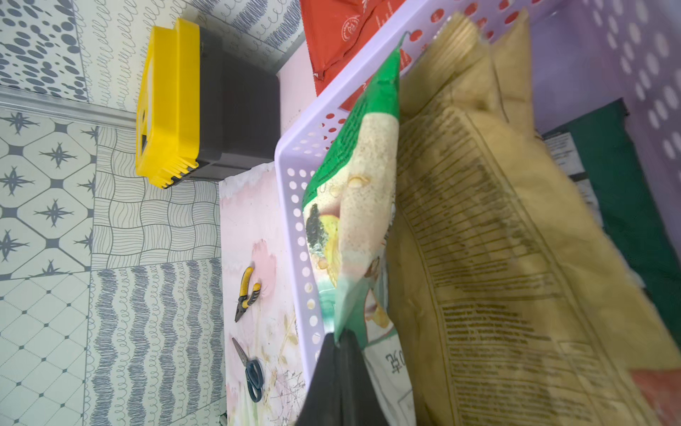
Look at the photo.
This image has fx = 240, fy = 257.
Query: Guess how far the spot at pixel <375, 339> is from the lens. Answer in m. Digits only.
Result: 0.097
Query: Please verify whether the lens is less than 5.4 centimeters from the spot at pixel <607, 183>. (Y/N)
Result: N
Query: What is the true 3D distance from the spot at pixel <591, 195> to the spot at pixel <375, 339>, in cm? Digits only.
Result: 14.2
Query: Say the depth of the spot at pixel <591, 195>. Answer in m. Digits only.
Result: 0.132
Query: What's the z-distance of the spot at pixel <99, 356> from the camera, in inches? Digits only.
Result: 20.1
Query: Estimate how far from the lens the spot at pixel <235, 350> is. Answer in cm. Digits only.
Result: 55.2
